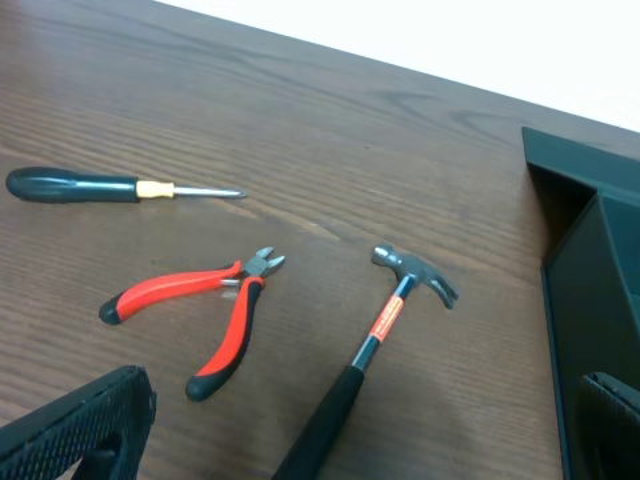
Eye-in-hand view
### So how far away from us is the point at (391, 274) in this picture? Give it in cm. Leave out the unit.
30.7

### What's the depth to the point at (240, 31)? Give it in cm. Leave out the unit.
56.9

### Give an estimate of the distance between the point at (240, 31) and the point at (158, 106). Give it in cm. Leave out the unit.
21.5

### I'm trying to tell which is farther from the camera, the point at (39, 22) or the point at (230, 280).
point at (39, 22)

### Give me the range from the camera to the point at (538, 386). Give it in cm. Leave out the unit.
25.7

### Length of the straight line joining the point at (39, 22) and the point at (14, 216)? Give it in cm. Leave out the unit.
31.9

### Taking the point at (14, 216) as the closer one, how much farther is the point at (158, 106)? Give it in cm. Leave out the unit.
11.6

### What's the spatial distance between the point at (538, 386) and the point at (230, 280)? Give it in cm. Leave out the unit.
20.4

